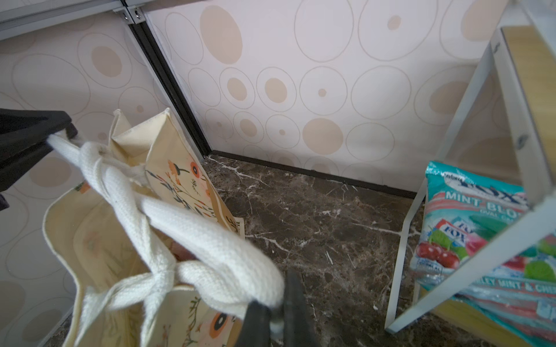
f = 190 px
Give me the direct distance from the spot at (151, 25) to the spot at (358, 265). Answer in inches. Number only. 27.4
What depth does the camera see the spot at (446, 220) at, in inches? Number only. 8.4
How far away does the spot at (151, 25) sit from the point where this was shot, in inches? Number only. 18.7
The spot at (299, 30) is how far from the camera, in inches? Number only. 14.0
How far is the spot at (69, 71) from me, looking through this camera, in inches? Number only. 15.3
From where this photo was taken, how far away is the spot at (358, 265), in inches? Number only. 14.9
